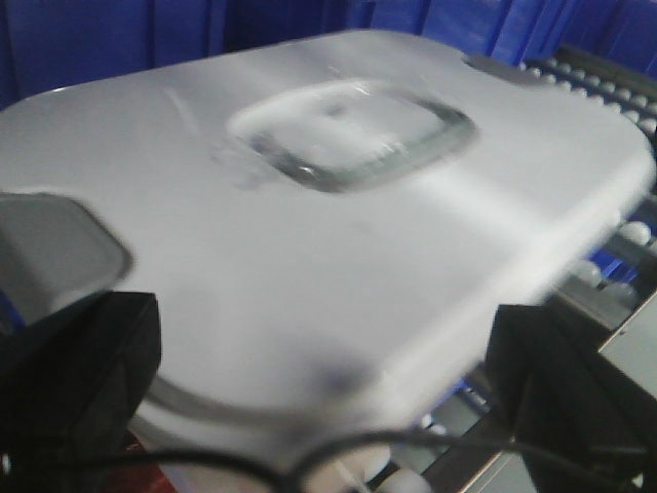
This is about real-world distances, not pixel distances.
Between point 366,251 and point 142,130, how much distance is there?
0.128 meters

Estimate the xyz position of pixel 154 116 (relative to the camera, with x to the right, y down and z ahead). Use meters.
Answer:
(-0.081, -0.053, 0.253)

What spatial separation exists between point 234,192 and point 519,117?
17.9cm

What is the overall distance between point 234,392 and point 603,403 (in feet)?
0.291

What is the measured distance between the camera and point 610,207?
23.7 centimetres

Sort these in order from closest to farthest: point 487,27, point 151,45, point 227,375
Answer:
point 227,375 < point 151,45 < point 487,27

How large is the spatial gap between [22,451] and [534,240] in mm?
179

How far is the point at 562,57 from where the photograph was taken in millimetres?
847

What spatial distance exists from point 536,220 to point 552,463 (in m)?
0.142

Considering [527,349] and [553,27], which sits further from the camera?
[553,27]

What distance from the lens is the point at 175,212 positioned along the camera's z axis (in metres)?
0.194

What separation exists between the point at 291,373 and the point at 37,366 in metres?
0.072

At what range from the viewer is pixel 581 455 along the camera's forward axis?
73 millimetres

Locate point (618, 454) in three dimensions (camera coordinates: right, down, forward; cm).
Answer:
(4.1, 3.2, 7.0)

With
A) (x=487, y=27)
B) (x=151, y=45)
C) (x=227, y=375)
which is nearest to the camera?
(x=227, y=375)

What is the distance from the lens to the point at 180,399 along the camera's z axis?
5.25 inches

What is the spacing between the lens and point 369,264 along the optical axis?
0.586ft

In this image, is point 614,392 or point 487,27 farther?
point 487,27

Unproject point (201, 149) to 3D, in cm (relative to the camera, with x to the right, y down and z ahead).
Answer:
(-5.3, -3.4, 23.2)

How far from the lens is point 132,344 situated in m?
0.097

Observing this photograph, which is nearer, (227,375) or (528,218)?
(227,375)

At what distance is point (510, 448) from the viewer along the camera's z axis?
9.3 cm

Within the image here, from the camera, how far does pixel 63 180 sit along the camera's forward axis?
207 mm
